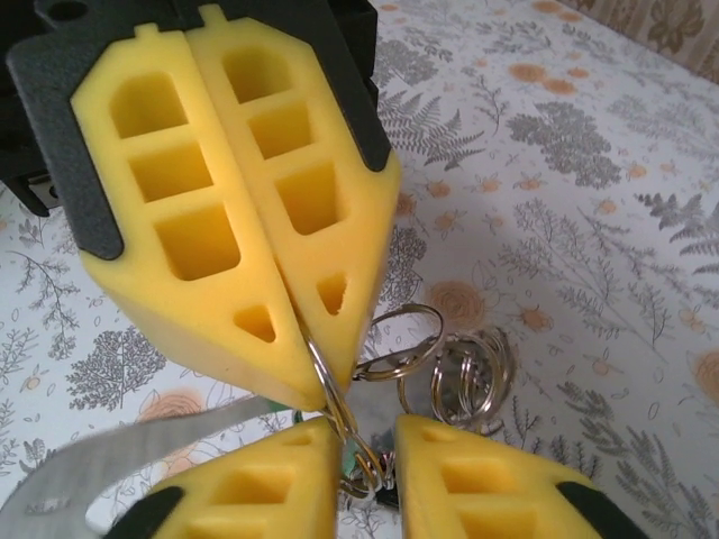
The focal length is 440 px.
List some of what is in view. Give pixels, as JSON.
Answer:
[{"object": "keyring", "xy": [388, 337]}, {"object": "grey band", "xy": [124, 455]}]

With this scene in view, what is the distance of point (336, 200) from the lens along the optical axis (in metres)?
0.077

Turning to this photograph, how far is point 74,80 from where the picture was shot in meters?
0.066

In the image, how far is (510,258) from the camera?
1.068 feet

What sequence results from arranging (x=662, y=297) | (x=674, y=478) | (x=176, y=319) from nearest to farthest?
(x=176, y=319)
(x=674, y=478)
(x=662, y=297)

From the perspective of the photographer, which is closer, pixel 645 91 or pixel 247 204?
pixel 247 204

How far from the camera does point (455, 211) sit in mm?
358

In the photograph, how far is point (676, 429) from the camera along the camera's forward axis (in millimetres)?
246

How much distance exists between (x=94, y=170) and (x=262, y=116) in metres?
0.026

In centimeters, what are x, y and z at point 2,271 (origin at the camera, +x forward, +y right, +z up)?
(33.8, -28.1, -0.2)

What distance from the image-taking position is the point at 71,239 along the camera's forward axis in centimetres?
35.5

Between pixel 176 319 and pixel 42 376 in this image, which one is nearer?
pixel 176 319

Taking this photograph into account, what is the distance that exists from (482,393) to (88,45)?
241 mm

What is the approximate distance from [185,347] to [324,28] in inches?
2.36

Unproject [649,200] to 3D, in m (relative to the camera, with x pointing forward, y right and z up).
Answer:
(0.358, 0.236, 0.057)

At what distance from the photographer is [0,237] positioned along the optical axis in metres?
0.361

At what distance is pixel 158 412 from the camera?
10.43 inches

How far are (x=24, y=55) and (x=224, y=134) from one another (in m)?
0.032
